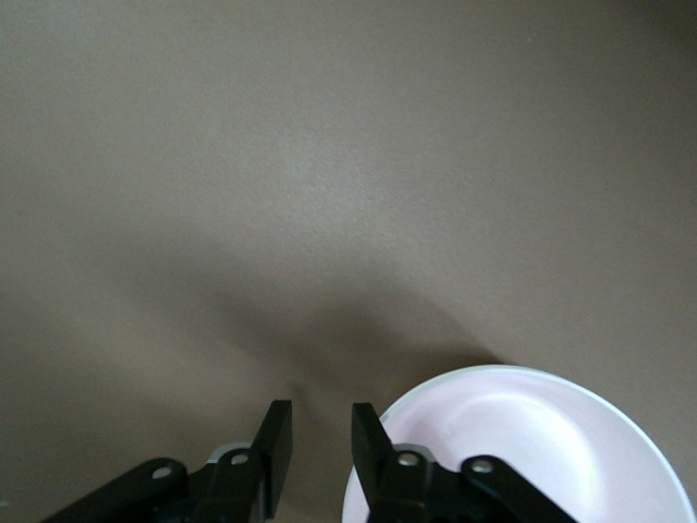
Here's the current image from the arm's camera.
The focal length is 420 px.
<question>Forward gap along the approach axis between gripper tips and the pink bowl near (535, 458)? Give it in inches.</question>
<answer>Close to 1.0 inches.</answer>
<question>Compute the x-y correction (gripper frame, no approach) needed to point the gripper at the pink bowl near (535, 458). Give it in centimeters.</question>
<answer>Shift 9.4 centimeters to the right and 2.8 centimeters down.</answer>
